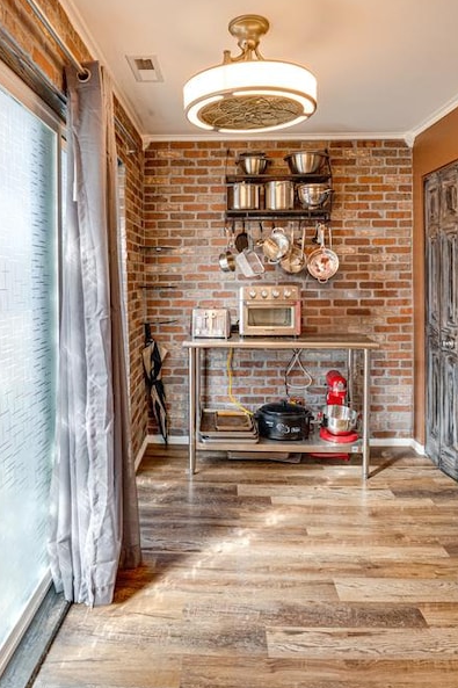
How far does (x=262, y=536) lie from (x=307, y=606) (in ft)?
1.78

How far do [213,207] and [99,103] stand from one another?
76.7 inches

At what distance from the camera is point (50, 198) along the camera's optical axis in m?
2.10

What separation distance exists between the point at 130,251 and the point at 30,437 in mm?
1638

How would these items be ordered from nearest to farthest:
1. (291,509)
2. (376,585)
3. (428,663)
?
1. (428,663)
2. (376,585)
3. (291,509)

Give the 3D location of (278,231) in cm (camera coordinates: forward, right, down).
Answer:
(380, 38, -87)

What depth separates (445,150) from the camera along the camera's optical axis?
3234 mm

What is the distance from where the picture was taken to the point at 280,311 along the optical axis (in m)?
3.60

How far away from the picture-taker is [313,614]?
2146 millimetres

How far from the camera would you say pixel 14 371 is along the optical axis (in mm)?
1842

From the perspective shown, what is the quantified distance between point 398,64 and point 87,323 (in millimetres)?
2073

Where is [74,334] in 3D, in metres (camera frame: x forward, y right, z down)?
(1.94, -0.60, -0.04)

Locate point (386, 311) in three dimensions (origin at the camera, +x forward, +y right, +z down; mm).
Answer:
(3955, 1214, -273)

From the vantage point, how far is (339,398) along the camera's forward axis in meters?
3.73

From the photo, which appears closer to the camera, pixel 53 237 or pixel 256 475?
pixel 53 237

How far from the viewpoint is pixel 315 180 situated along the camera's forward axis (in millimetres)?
3743

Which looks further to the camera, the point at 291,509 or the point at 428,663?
the point at 291,509

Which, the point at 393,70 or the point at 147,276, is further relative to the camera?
the point at 147,276

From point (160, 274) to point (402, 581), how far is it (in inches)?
99.4

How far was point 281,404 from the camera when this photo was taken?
3788 millimetres

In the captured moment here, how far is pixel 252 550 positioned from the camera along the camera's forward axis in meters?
2.58

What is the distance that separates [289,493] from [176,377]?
1.25m

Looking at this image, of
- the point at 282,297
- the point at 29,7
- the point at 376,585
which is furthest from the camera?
the point at 282,297
